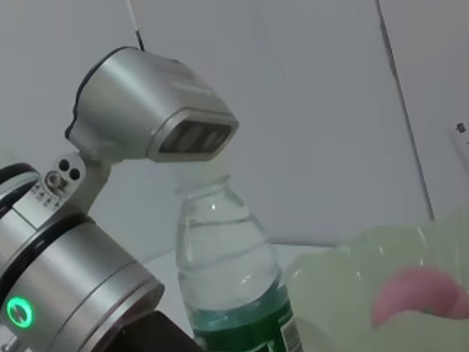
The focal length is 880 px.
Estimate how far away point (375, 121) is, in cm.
81.0
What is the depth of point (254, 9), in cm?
89.3
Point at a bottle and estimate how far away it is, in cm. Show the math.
Position in the image: (237, 307)
Edge pixels: (185, 310), (282, 281)
Span in the image = √((282 - 185)² + (310 - 281)²) = 101 px
Actual span ≈ 5.6 cm
Depth = focal length · actual span / span in the image = 880 · 5.6 / 101 = 48.8 cm
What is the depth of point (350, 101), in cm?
82.7
